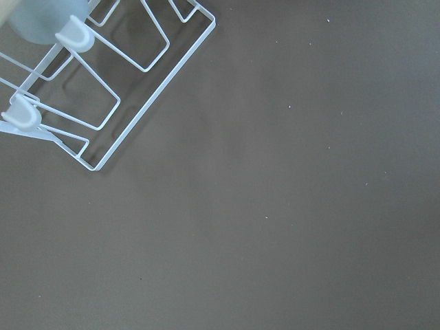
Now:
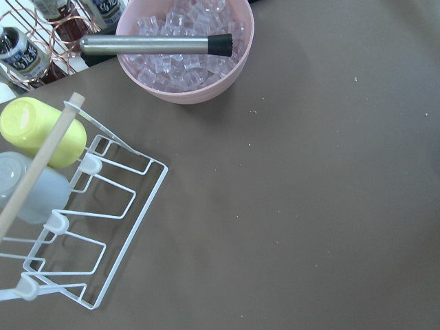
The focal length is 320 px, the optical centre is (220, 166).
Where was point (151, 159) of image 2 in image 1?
[198, 5]
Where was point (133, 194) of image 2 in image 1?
[165, 44]
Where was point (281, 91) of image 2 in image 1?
out of view
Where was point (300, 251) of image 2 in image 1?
[351, 164]
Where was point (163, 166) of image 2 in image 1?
[210, 19]
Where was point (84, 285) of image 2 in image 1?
[86, 141]
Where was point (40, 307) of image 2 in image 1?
[27, 155]
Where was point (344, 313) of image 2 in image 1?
[379, 240]
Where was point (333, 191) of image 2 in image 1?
[412, 105]
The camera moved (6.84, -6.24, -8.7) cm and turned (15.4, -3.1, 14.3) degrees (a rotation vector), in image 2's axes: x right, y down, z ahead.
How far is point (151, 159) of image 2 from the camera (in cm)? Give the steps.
Same point in image 1: (198, 5)
Lens distortion: small
Corrected for the turn = (198, 5) rotated by (-15.4, 3.1, -14.3) degrees = (191, 109)
Disparity in y = 109 - 159 = -50 px
Pixels from centre = 109 - 166 = -57 px
Depth = (focal length · move down - pixels from centre · move ahead) / disparity = (320 · (-6.24) - (-57) · (-8.7)) / (-50) = (-1996.8 - 495.9) / (-50) = -2492.7 / (-50) = 49.9 cm
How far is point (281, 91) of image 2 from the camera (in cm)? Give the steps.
Same point in image 1: out of view, so can't triangulate
Depth by eye ≈ 50.8 cm
